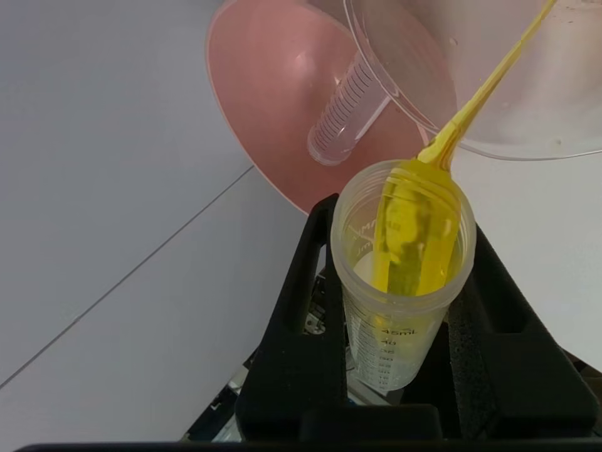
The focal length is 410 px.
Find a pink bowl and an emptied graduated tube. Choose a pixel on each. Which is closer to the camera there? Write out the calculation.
Pink bowl: pixel (281, 49), depth ≈ 23.8 cm
Emptied graduated tube: pixel (359, 101), depth ≈ 21.4 cm
Depths: 21.4 < 23.8
Closer: emptied graduated tube
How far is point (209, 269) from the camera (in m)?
0.462
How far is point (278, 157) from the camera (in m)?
0.279
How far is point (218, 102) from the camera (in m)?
0.248
